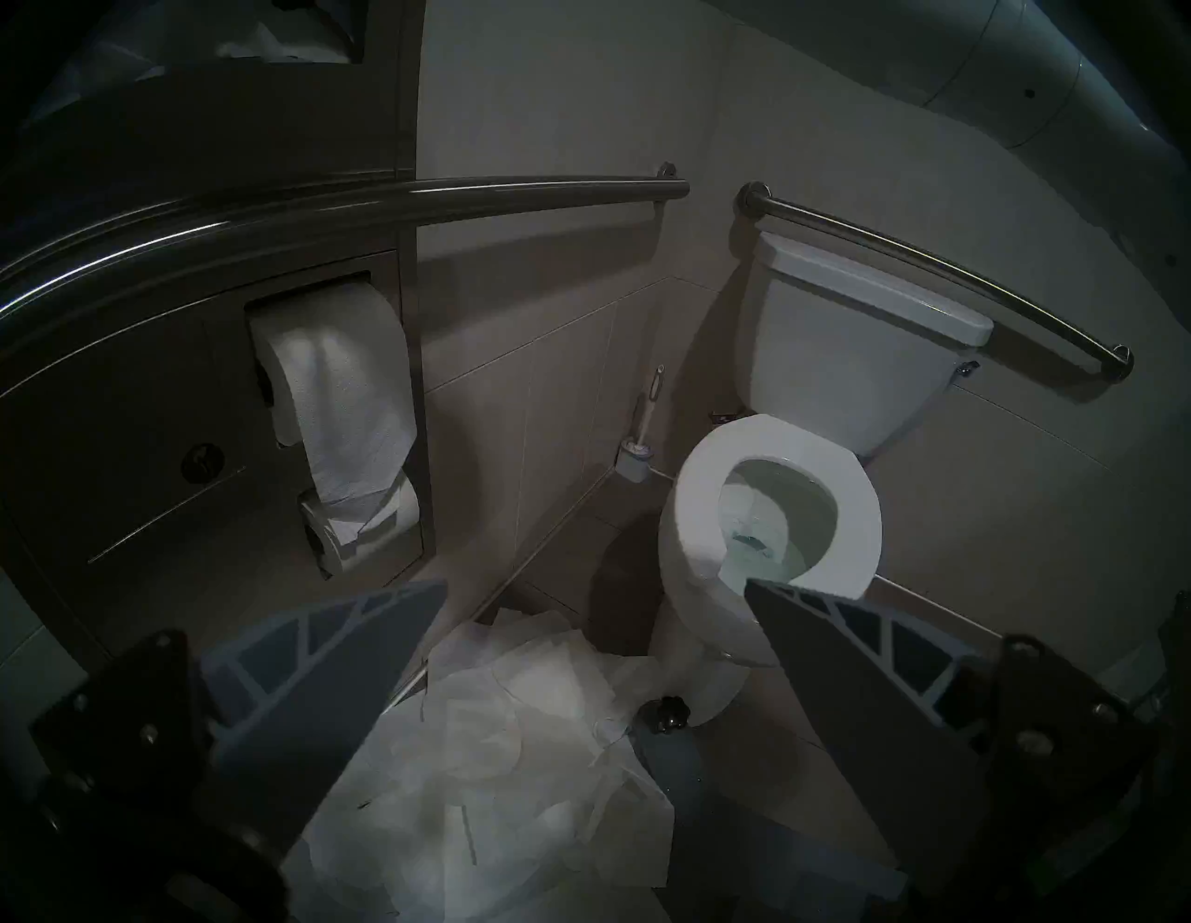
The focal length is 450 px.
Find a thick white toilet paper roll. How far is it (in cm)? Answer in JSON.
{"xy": [337, 337], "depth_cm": 36.0}
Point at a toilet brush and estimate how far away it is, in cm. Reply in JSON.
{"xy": [634, 453], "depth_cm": 139.6}
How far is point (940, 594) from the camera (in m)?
1.20
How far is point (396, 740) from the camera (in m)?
0.71
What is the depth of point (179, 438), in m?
0.31
